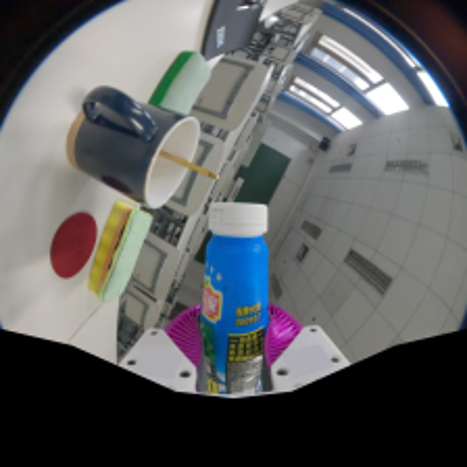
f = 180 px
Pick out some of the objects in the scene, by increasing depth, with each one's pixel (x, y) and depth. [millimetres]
1. colorful sponge: [126, 230]; 229 mm
2. green sponge: [136, 228]; 252 mm

